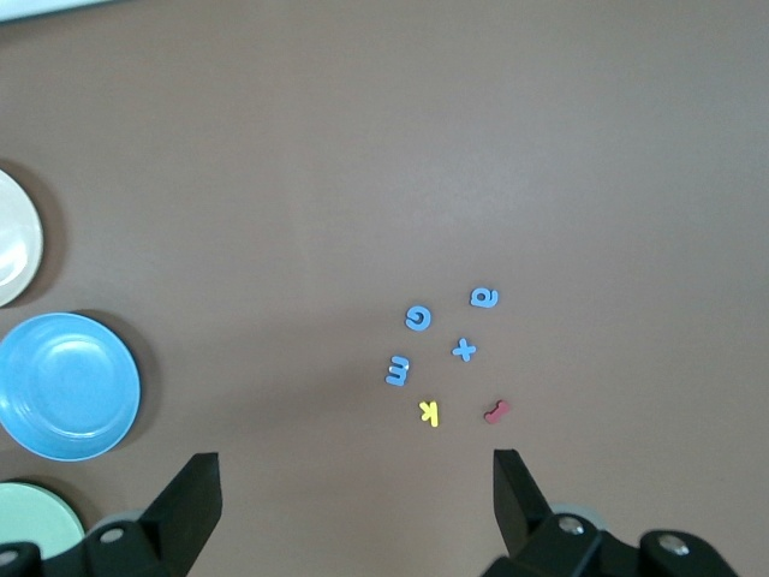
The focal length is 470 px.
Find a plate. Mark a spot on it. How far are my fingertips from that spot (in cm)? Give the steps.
Where the fingertips would meet: pixel (356, 459), depth ≈ 16.4 cm
Plate: pixel (70, 393), depth ≈ 62.1 cm
Forward = object depth − fingertip depth = 62.1 − 16.4 = 45.7 cm
Right of the fingertips ≈ -41.6 cm
Down from the fingertips ≈ 7.9 cm
Distance = √(forward² + right² + down²) = √(45.7² + (-41.6)² + 7.9²) = 62.3 cm
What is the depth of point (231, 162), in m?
0.59
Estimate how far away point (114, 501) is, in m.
0.64
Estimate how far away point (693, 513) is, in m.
0.62
